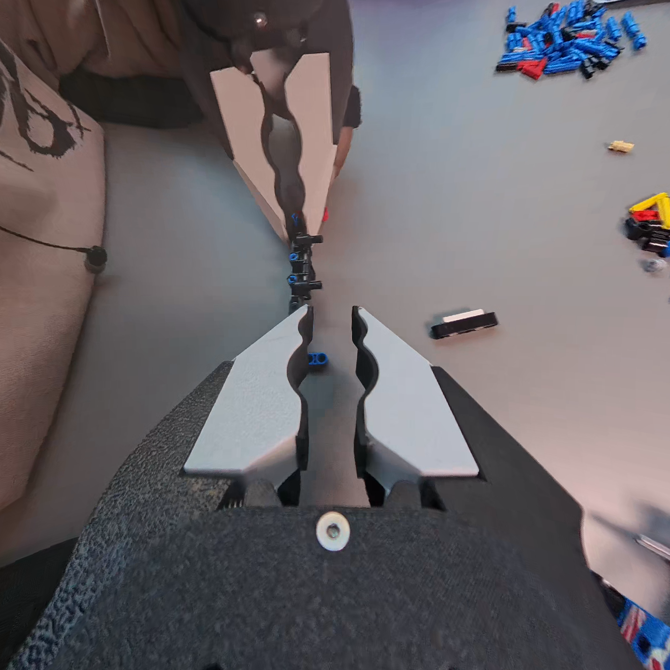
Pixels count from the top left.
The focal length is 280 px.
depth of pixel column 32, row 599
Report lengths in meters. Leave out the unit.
0.145
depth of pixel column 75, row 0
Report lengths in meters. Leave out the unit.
0.215
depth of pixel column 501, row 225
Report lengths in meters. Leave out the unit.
0.195
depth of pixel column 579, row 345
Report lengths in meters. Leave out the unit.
0.167
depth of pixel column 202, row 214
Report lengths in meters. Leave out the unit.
0.233
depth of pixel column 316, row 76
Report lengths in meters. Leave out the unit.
0.152
